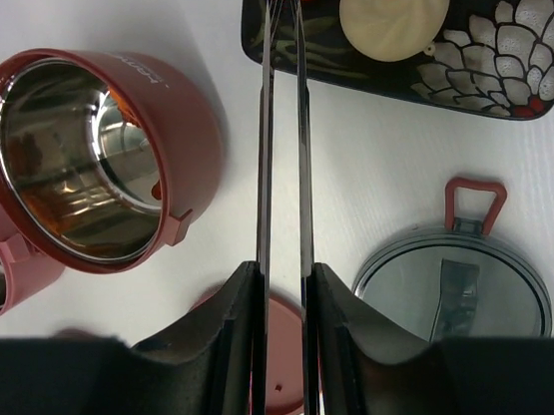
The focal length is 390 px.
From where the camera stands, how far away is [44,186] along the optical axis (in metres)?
0.297

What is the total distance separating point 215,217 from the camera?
0.338 m

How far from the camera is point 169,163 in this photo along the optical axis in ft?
0.737

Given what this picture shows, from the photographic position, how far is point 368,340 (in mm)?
73

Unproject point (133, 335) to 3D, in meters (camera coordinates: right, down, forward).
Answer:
(-0.158, 0.141, 0.428)

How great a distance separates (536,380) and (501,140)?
25.3cm

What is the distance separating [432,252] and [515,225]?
0.058 metres

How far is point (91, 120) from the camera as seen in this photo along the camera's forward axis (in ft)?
1.060

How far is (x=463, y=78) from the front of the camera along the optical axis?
226 mm

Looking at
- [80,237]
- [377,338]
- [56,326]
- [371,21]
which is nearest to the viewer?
[377,338]

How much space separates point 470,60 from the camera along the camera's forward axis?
225 mm

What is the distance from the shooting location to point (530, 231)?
0.845ft

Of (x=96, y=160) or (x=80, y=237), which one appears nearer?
(x=80, y=237)

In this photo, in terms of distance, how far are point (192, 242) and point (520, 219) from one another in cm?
26.2

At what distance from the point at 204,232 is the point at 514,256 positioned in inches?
9.56

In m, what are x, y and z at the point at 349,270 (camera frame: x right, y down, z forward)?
(0.059, 0.051, 0.313)

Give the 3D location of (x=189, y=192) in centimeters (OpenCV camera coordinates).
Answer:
(-5.5, -1.0, 24.9)

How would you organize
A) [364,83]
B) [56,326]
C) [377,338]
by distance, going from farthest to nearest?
[56,326], [364,83], [377,338]

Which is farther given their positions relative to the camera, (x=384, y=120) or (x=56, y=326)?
(x=56, y=326)

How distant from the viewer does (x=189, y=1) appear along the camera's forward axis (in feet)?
0.919

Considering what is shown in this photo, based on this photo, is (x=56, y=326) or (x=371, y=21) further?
(x=56, y=326)

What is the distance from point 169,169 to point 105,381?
0.200m

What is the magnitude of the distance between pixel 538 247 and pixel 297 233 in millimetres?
172
